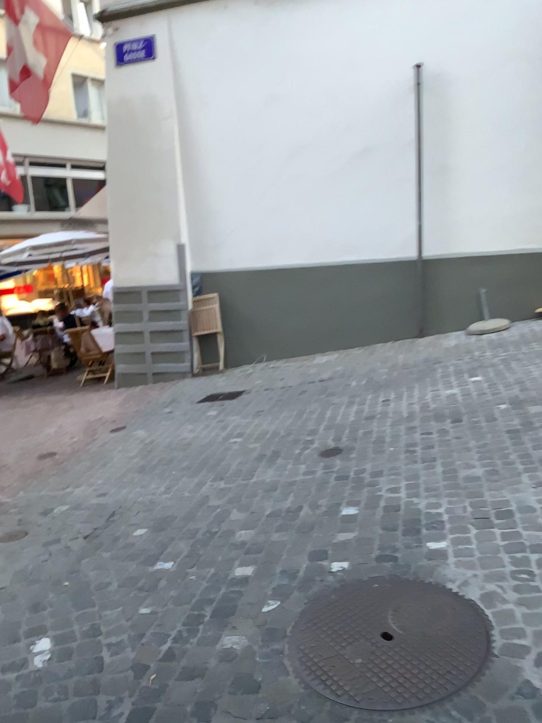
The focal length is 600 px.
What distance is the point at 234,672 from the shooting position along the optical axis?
6.74 feet

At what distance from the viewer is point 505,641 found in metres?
2.00

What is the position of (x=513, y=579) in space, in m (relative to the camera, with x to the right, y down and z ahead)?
(0.93, 0.86, 2.30)

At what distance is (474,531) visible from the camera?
2680 millimetres

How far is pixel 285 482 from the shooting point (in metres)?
3.65

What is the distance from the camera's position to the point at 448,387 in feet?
15.8

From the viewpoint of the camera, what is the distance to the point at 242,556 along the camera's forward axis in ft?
9.30

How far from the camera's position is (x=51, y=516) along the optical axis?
3.75 m

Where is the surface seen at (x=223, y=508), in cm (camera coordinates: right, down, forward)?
(-27, 88, 344)

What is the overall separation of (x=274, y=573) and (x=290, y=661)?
1.94 ft

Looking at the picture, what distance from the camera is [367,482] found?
341 centimetres

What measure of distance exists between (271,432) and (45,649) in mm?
2583

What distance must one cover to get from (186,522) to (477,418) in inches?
80.1

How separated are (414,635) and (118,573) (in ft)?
4.69

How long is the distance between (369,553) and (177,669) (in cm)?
96

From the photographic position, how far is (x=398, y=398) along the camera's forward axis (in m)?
4.82

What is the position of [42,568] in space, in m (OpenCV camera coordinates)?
(-1.14, 1.07, 3.01)
